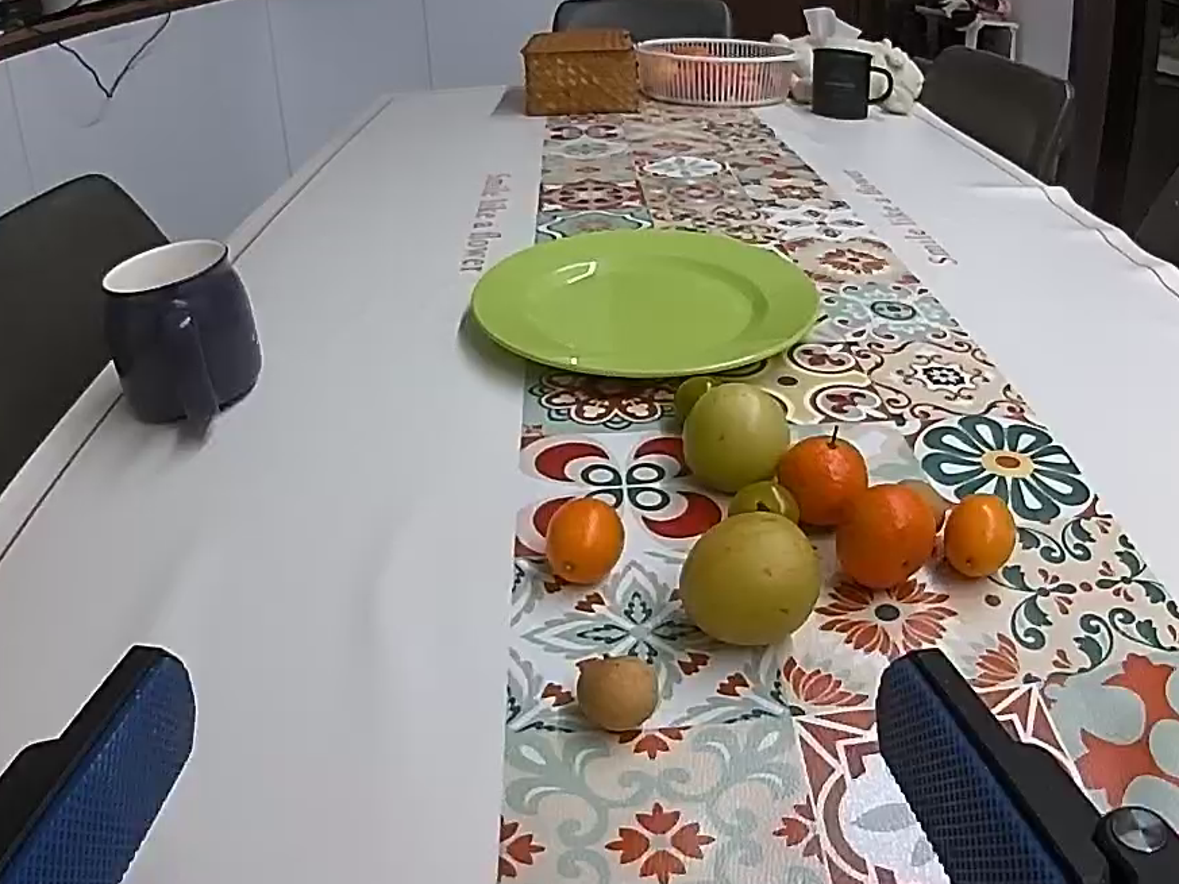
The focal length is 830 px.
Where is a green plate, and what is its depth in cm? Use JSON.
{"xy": [646, 302], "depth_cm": 53.2}
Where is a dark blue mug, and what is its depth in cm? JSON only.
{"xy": [180, 327], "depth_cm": 40.3}
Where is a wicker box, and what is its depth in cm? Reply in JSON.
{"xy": [570, 72], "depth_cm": 106.0}
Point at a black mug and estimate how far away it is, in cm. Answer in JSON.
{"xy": [840, 72], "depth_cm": 101.8}
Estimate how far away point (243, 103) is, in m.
1.82
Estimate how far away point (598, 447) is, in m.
0.41
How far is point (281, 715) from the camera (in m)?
0.27
